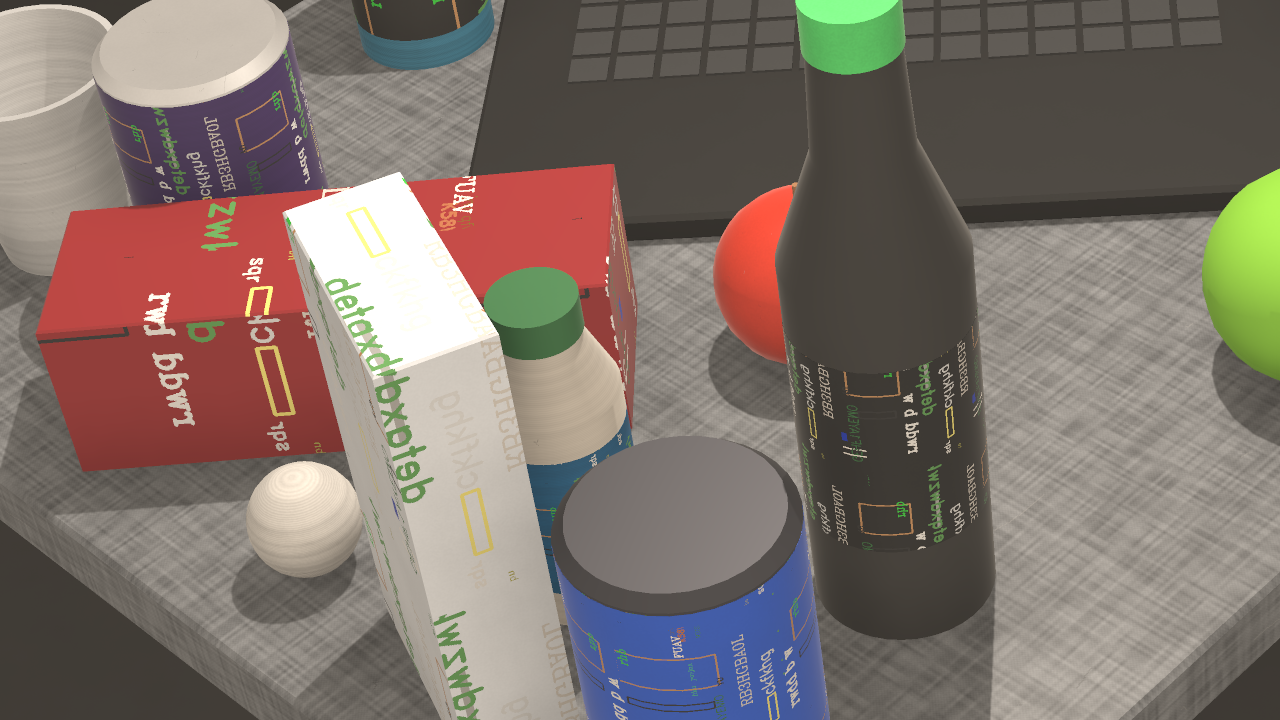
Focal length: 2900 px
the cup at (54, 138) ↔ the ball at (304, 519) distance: 216mm
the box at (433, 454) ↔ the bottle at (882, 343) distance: 138mm
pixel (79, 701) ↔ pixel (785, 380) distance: 925mm
